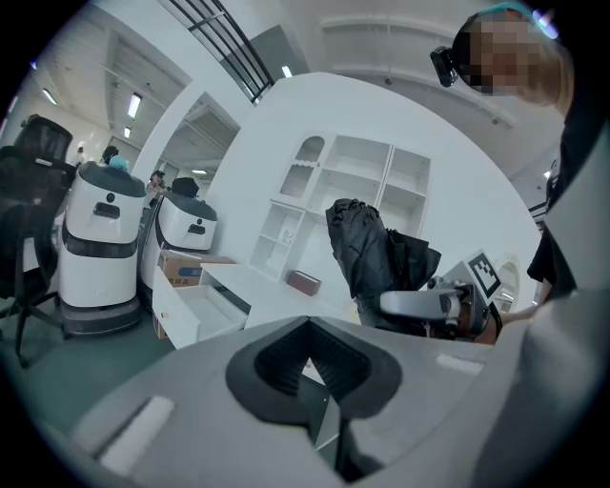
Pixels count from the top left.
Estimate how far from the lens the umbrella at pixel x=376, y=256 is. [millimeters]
I'd estimate 158 mm.
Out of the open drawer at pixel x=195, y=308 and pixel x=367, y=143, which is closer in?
It looks like the open drawer at pixel x=195, y=308 is nearer.
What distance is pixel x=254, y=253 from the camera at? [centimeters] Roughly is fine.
101 cm, roughly.
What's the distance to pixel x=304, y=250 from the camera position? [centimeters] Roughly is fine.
110 cm.
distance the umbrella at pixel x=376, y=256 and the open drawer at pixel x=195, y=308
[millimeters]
It's about 812 mm.
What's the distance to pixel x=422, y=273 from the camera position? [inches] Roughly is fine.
Close to 6 in.
